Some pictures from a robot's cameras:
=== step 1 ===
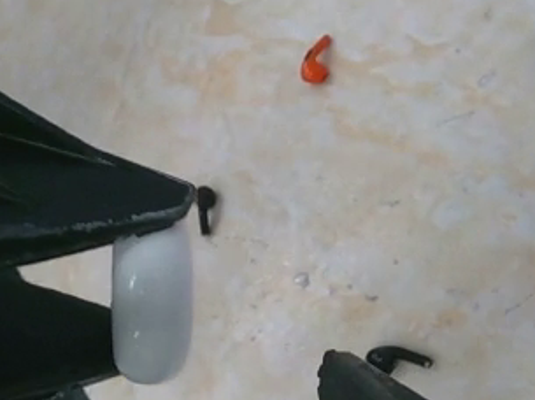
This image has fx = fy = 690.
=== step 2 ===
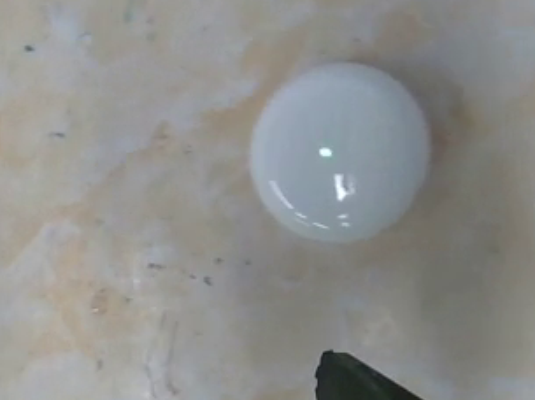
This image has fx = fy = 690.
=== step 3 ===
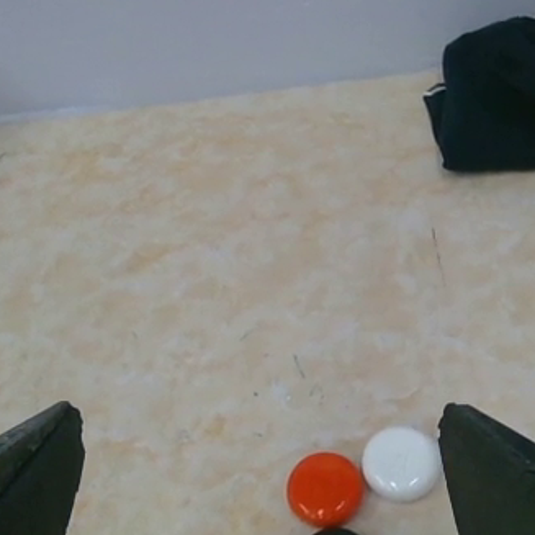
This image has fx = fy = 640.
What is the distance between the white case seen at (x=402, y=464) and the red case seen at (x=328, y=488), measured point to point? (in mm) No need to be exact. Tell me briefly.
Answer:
Roughly 49 millimetres in a straight line.
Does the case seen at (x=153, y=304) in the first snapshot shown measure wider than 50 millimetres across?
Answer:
No
